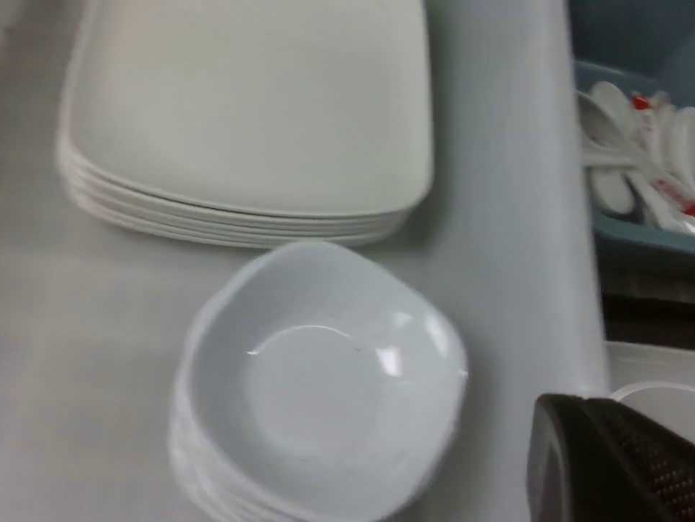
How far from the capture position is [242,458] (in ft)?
0.903

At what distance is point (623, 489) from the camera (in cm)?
8.8

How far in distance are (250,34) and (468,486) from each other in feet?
1.073

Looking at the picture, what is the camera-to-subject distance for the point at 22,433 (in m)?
0.350

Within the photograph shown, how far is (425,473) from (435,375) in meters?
0.050

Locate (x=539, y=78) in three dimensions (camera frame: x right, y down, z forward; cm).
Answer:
(11.7, -11.1, 40.4)

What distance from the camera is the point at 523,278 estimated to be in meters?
0.364

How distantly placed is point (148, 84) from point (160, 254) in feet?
0.353

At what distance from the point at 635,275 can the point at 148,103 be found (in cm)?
39.7

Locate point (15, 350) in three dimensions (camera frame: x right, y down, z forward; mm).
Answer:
(-188, 51, 370)

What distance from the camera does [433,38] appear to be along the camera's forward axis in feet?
1.876

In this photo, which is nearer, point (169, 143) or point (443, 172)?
point (169, 143)

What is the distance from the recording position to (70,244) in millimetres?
409

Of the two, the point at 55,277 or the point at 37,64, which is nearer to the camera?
the point at 55,277

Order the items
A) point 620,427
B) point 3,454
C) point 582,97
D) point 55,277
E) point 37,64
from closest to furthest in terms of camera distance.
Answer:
1. point 620,427
2. point 3,454
3. point 55,277
4. point 37,64
5. point 582,97

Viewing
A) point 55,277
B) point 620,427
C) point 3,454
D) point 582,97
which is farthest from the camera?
point 582,97

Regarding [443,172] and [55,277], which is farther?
[443,172]

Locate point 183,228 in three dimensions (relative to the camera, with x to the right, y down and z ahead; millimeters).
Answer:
(-100, -20, 396)

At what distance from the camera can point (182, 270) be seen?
42.2 cm

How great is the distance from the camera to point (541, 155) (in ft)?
1.243

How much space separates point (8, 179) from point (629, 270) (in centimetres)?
46.5

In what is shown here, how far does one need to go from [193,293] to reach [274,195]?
0.084 meters

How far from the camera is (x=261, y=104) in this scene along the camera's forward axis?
434 millimetres
